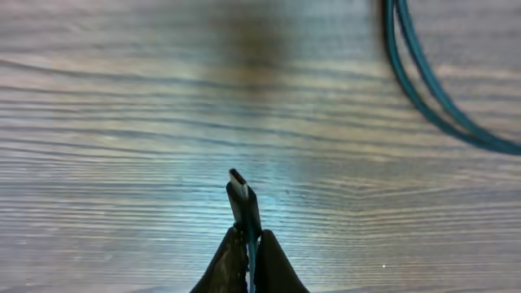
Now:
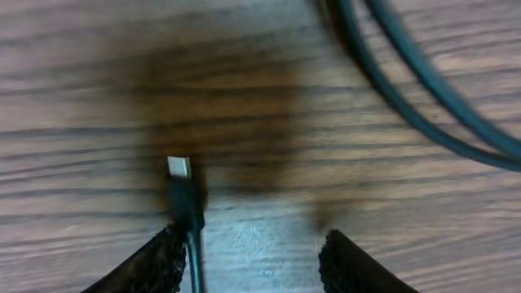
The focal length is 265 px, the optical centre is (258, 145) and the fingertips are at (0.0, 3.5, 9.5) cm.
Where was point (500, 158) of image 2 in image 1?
[471, 138]
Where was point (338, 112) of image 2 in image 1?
[371, 94]
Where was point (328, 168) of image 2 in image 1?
[358, 130]
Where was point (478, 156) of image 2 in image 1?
[457, 135]
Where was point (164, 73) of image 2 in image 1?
[265, 50]
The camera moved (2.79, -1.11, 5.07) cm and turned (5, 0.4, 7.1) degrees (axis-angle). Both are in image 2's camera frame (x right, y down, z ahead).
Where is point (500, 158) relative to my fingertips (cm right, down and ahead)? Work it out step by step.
Same point in image 1: (471, 138)
Lens distortion: small, but the point shifts too little to triangulate reliably
Estimated depth ≈ 10.0 cm
Right of the camera = (x - centre x) * depth / focal length = (500 - 258) * 10.0 / 265 = 9.1 cm
Down from the camera = (y - centre y) * depth / focal length = (158 - 145) * 10.0 / 265 = 0.5 cm
From the fingertips = (right, down, depth) - fingertips = (9.1, 0.5, 10.0) - (0.0, 3.5, 9.5) = (9.1, -3.0, 0.5) cm
Would closing now pinch that exact spot? no
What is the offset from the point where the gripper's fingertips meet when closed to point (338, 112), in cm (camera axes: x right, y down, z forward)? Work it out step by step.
Same point in image 1: (371, 94)
Lens distortion: small
Without the rotation = (371, 94) rotated by (-5, -0.4, -7.1) degrees = (362, 105)
Shift in x = 362 - 338 = 24 px
Pixels from centre = 362 - 258 = 104 px
Depth = (focal length * move right - pixels from centre * move ahead) / shift = (265 * 2.79 - 104 * 5.07) / 24 = (739.35 - 527.28) / 24 = 212.07 / 24 = 8.8 cm
Right of the camera = (x - centre x) * depth / focal length = (338 - 258) * 8.8 / 265 = 2.7 cm
Down from the camera = (y - centre y) * depth / focal length = (112 - 145) * 8.8 / 265 = -1.1 cm
From the fingertips = (right, down, depth) - fingertips = (2.7, -1.1, 8.8) - (0.0, 3.5, 9.5) = (2.7, -4.6, -0.7) cm
Would closing now pinch that exact spot? no
